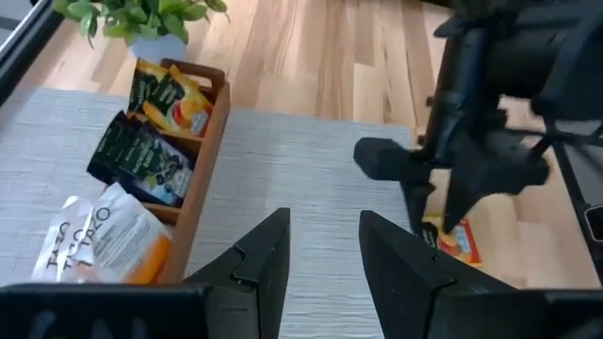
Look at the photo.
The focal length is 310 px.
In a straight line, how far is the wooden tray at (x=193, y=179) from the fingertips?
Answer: approx. 213 millimetres
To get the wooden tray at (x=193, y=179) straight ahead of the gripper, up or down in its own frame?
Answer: down
